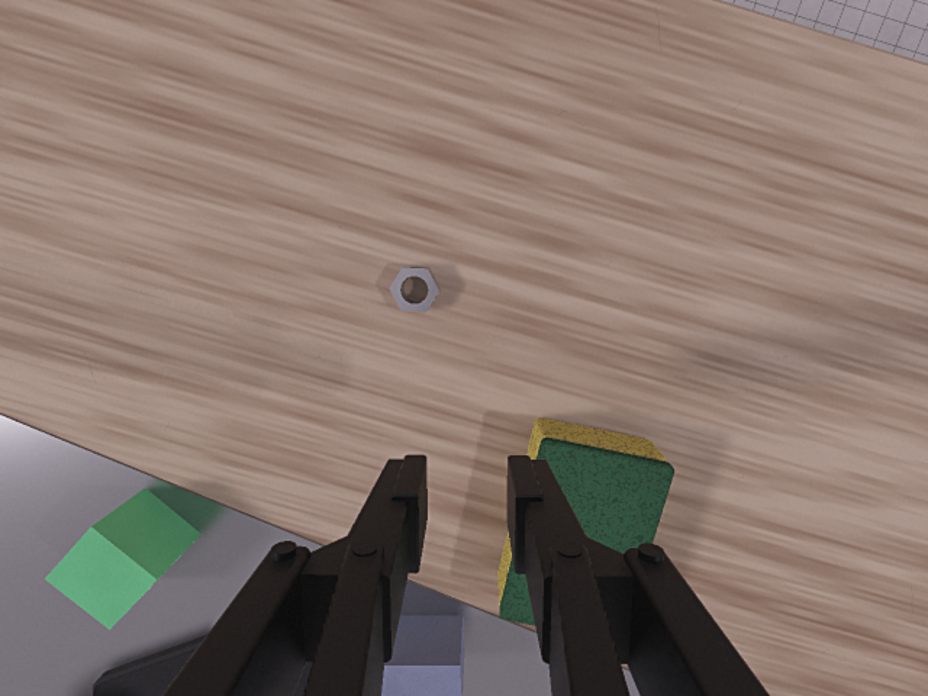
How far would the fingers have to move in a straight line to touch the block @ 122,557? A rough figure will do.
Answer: around 18 cm
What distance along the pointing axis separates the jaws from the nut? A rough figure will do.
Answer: around 9 cm
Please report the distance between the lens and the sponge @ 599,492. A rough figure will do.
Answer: around 22 cm
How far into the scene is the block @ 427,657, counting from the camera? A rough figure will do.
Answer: around 24 cm
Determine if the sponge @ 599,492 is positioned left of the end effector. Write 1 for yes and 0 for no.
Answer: 0
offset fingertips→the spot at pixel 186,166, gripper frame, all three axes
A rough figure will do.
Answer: 13 cm to the left / 11 cm up / 10 cm forward
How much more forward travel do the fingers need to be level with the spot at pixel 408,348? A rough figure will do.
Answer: around 10 cm
